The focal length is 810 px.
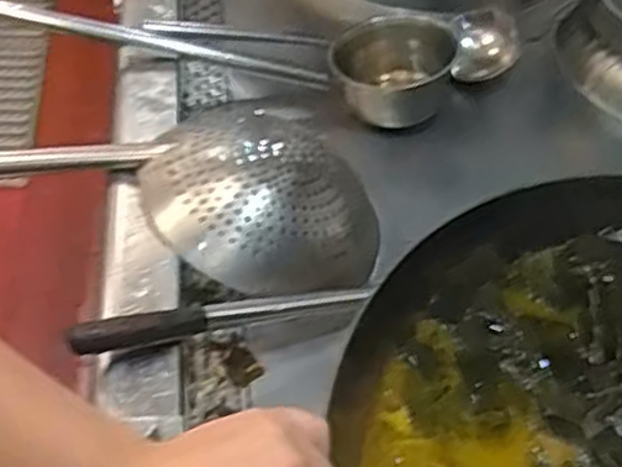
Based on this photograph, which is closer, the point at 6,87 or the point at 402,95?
the point at 402,95

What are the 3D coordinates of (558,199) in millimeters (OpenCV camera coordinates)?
(186, -25, 618)

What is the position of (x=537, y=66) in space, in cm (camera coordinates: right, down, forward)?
(33.5, -24.7, 122.0)

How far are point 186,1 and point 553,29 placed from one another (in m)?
0.561

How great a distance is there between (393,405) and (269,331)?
309mm

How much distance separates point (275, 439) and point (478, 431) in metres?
0.210

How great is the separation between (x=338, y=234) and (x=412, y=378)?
12.45 inches

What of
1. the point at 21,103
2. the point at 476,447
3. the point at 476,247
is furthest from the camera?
the point at 21,103

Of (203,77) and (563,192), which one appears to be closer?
(563,192)

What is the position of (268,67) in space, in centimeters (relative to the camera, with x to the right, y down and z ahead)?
(-5.6, -21.6, 107.0)

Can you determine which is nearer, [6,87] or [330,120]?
[330,120]

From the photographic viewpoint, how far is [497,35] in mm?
1112

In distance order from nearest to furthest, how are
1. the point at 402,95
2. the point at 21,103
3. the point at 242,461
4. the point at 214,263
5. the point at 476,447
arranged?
the point at 242,461, the point at 476,447, the point at 214,263, the point at 402,95, the point at 21,103

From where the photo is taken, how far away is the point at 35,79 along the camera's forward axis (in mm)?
2246

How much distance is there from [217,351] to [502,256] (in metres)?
0.315

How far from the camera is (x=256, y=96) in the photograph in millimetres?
1071

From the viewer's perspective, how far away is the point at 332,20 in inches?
54.05

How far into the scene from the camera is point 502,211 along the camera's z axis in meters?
0.611

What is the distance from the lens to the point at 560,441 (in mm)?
524

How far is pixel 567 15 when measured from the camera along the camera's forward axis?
1.271 meters

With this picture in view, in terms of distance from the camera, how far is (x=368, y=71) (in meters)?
1.109

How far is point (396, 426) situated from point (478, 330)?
4.09 inches

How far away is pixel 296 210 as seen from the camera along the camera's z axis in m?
0.805
